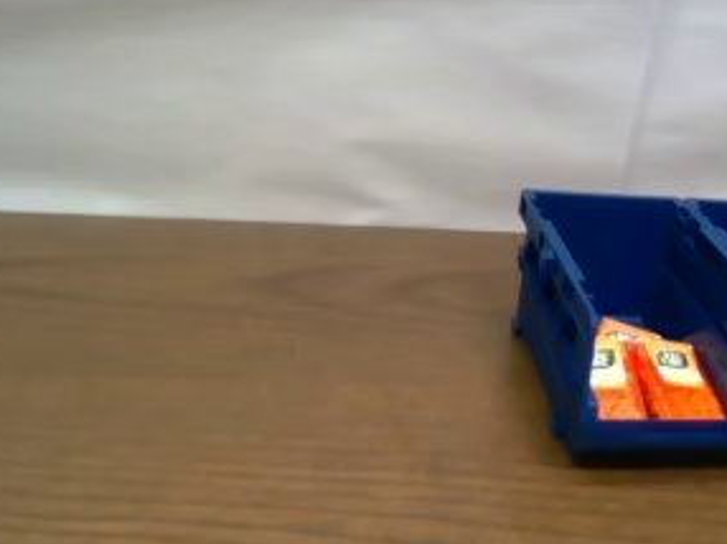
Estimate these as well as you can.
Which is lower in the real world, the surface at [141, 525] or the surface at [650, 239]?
The surface at [141, 525] is lower.
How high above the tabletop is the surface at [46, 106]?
Its height is 76 mm.
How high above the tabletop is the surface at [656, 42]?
Its height is 144 mm.
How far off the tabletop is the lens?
It's 245 mm up.
